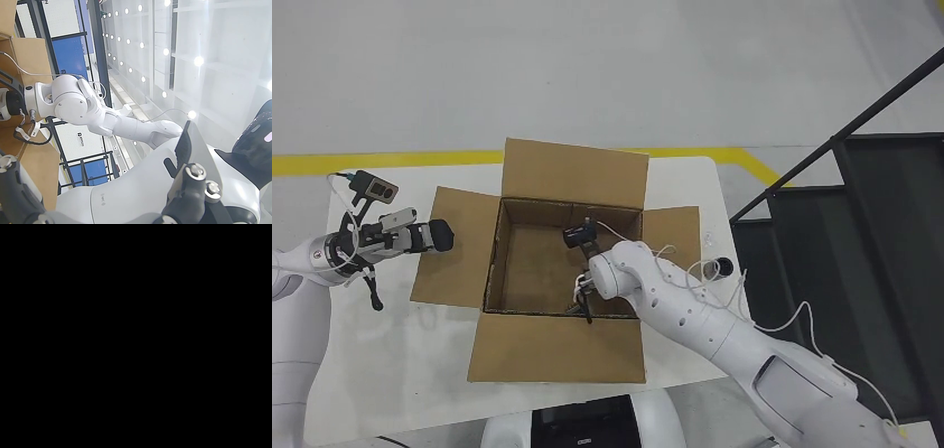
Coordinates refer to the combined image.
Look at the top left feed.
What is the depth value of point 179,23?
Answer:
599 cm.
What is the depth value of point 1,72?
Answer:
28 cm.
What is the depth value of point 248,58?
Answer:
461 cm.
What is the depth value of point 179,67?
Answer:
642 cm.
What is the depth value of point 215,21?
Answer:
489 cm.
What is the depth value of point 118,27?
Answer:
824 cm.
